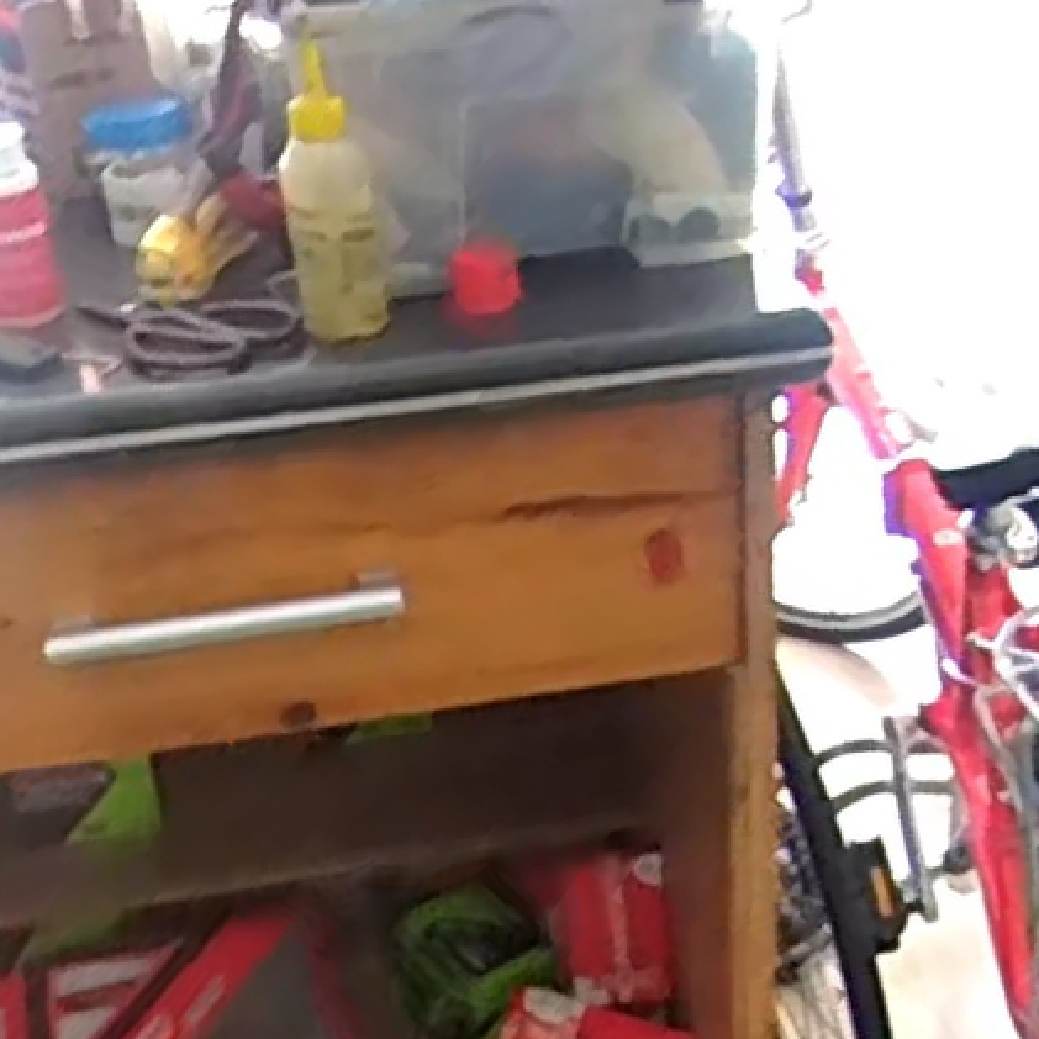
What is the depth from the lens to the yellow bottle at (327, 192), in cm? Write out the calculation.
Edge pixels: (302, 41), (356, 341)
True size across the view ~ 14.9 cm
Apparent size = sqrt((356 - 302)**2 + (341 - 41)**2) = 305 px
Focal length ~ 1550 px
Depth = focal length * true size / apparent size = 1550 * 14.9 / 305 = 75.7 cm
